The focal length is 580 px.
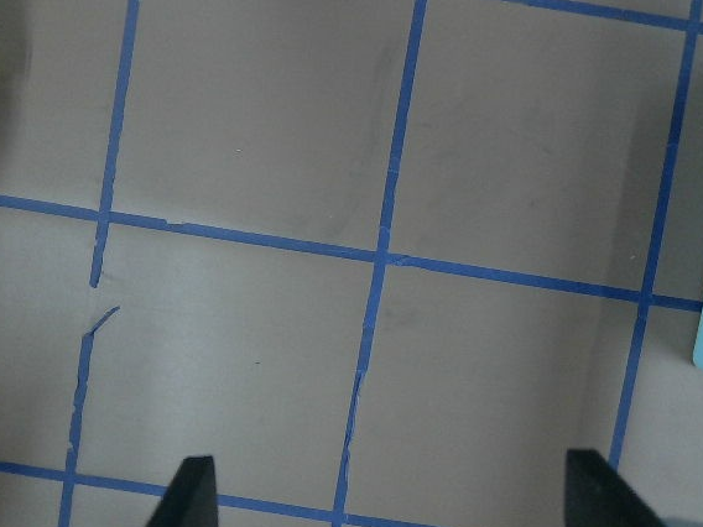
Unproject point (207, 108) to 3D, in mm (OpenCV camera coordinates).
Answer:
(-125, -135, 497)

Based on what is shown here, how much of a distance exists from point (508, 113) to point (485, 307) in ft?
0.562

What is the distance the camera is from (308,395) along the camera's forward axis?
0.518 metres

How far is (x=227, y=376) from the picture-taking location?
0.515m

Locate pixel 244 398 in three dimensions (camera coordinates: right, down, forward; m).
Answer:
(-0.096, 0.122, 0.517)

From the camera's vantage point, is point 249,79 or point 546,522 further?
point 546,522

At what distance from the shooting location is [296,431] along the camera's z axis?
1.706 feet

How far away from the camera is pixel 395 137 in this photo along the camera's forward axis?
0.501 m

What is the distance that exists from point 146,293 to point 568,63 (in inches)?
16.56

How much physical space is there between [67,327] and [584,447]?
1.565 ft

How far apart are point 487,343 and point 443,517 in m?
0.165

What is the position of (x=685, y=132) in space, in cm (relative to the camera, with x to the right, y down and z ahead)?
(29.2, -11.4, 50.5)

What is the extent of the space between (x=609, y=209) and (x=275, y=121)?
30.3 centimetres

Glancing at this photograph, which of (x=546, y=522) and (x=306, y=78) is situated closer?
(x=306, y=78)

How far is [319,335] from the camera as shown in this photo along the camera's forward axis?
1.686ft

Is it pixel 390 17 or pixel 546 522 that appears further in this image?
pixel 546 522

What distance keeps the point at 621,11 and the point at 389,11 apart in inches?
7.92

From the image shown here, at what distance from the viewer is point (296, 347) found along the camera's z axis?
514mm

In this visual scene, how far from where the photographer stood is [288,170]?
0.502 m

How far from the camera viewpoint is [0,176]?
499mm

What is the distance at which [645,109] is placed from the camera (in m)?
0.503
